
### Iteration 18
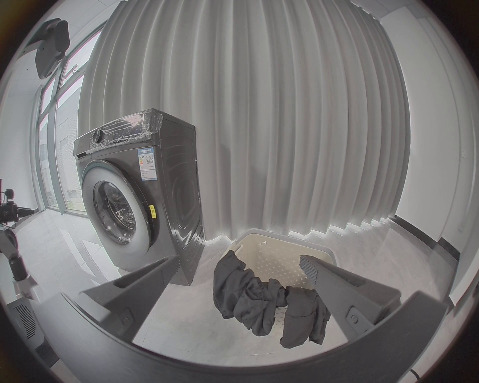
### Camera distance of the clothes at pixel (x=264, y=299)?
26.8 centimetres

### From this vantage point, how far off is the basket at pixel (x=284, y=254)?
51.9 centimetres

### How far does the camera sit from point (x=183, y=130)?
55.1 centimetres

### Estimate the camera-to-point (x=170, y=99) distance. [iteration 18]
67.6 centimetres

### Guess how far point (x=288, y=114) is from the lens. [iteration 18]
72.9 centimetres


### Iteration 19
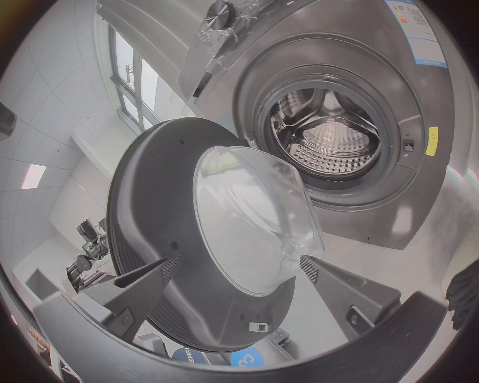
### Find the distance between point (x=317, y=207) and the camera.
42.1 centimetres

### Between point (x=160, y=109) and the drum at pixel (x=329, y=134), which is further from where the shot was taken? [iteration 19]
point (x=160, y=109)

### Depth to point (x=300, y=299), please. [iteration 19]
41.3 centimetres


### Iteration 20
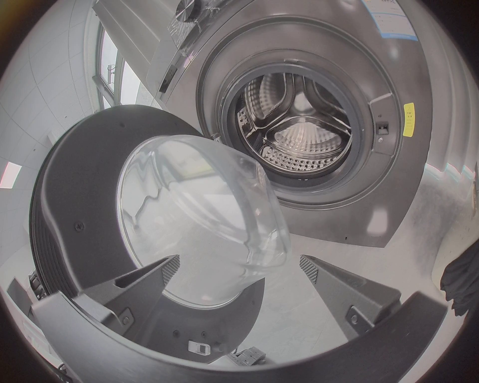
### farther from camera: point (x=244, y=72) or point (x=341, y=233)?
point (x=341, y=233)


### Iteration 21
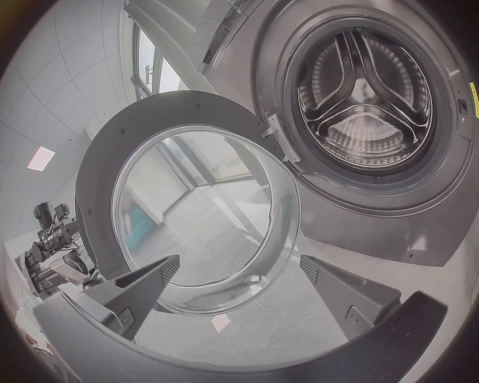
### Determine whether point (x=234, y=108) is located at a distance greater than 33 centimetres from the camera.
no

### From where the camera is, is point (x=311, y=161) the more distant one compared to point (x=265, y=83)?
yes


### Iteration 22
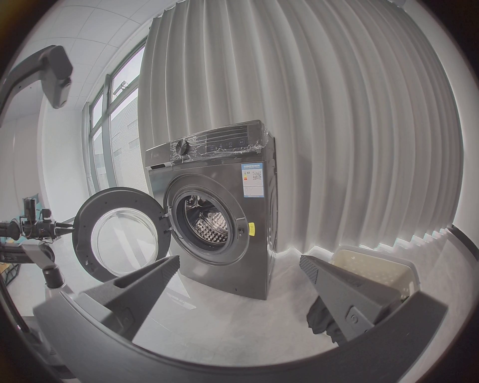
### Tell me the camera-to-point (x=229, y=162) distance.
41.2 centimetres

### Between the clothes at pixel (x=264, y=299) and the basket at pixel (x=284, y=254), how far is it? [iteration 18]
28.4 centimetres

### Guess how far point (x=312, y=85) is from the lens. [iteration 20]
32.4 centimetres

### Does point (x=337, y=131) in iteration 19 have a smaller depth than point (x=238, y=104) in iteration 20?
no

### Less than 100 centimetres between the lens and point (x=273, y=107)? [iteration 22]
yes

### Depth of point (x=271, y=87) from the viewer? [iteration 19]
20.7 centimetres

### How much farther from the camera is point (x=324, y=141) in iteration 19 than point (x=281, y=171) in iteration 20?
9.2 centimetres

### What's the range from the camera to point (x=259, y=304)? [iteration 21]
42.3 centimetres

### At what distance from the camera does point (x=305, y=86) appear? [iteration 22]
56.6 centimetres

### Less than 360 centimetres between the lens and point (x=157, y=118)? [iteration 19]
yes

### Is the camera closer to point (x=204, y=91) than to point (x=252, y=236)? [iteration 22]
no

